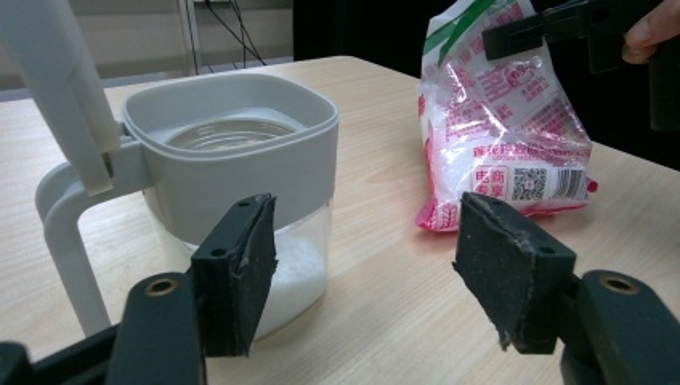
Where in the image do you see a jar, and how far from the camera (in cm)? 241,185, 11 centimeters
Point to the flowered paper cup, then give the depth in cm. This photo doesn't show any flowered paper cup.
